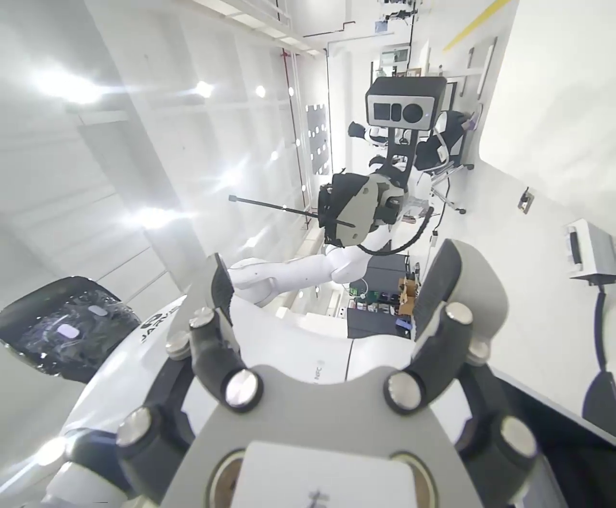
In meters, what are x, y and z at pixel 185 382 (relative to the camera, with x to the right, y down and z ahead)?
(-0.046, 0.047, 0.070)

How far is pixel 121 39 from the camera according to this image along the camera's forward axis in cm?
315.6

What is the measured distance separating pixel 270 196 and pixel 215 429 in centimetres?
676.1

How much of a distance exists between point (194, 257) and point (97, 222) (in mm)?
1686

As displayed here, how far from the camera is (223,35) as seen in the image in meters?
4.519

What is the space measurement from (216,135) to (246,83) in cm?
163.7

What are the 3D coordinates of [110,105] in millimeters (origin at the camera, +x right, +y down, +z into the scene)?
(-3222, -1968, 3195)

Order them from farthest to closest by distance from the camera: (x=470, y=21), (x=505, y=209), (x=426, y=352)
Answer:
(x=470, y=21), (x=505, y=209), (x=426, y=352)

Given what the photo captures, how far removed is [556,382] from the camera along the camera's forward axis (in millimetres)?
1050

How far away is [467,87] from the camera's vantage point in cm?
250.0

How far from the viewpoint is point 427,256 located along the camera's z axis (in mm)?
3692

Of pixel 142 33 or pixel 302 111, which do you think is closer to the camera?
pixel 142 33

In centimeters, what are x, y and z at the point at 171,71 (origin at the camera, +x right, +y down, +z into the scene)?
(-274.2, -293.1, 379.7)

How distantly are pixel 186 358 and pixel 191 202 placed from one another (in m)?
5.221

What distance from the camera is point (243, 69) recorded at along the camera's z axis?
504.1cm

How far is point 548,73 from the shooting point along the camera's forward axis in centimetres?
32.1

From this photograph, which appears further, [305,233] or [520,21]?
[305,233]

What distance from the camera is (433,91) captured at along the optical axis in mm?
178

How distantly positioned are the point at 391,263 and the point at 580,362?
3.923m

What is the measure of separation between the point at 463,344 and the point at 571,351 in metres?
1.518

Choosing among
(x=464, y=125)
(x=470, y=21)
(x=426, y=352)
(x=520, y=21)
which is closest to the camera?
(x=426, y=352)

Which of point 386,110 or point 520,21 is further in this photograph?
point 520,21

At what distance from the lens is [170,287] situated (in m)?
4.447
